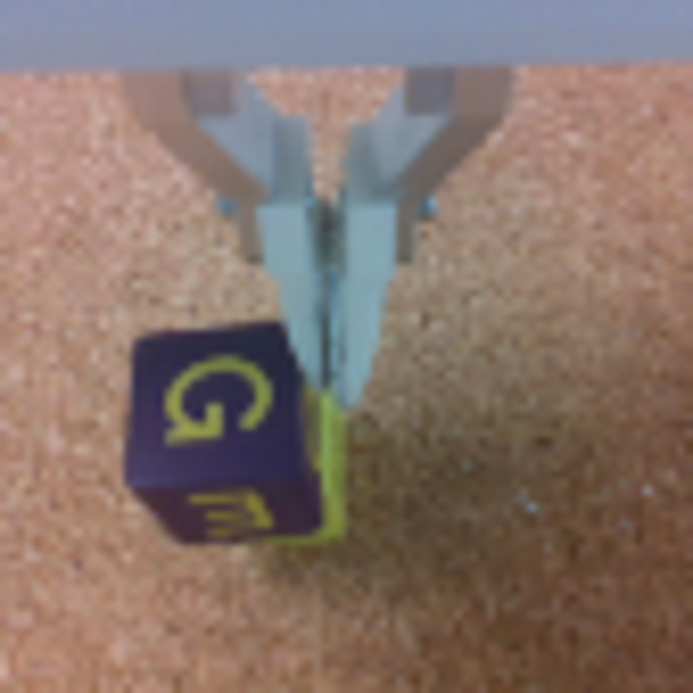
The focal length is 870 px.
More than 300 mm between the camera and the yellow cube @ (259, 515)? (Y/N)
N

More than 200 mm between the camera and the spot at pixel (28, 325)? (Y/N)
Y

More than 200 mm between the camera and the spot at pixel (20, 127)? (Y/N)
Y

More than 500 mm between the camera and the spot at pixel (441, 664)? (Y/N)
N

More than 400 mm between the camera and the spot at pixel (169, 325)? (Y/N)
N

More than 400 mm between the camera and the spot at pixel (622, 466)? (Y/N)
N

